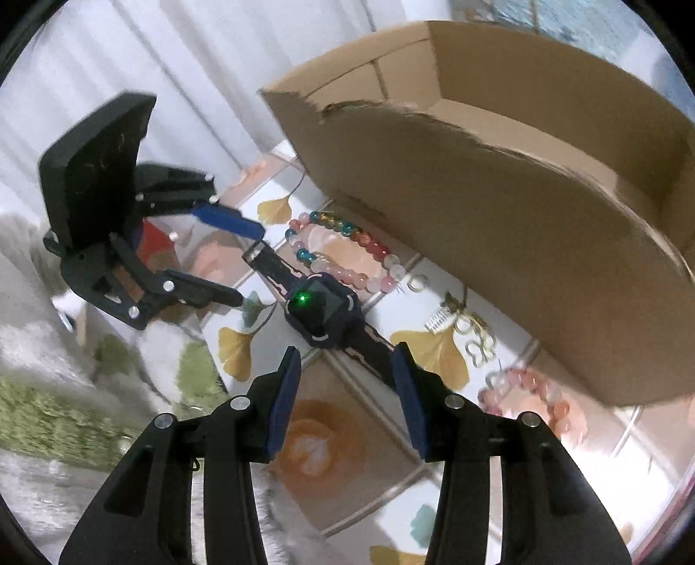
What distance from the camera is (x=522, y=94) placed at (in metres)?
0.166

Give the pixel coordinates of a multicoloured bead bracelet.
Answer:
(347, 230)

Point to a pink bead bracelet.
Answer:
(533, 387)

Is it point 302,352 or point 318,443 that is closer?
point 318,443

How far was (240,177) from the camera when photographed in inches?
11.82

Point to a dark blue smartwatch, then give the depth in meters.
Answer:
[324, 312], 0.146 meters

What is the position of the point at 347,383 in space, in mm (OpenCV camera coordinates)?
(2, 57, 151)

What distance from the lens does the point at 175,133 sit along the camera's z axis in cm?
80.5

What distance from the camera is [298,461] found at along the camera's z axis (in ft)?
0.447

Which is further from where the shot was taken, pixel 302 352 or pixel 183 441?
pixel 302 352

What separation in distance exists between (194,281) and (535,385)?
22.9 centimetres

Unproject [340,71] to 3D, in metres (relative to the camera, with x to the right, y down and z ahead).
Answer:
(-0.004, -0.199, 0.186)

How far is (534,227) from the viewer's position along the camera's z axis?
0.230 ft

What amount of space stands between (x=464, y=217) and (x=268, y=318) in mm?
147

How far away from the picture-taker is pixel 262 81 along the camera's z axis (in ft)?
2.985

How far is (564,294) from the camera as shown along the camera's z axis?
0.079 meters

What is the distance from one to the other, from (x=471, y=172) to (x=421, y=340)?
10.0 cm

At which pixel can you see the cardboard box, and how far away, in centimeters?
(500, 217), 8.1 centimeters

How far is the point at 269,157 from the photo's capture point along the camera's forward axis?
0.297 metres

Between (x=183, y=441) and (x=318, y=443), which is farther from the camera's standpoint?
(x=318, y=443)

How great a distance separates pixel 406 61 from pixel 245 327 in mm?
305
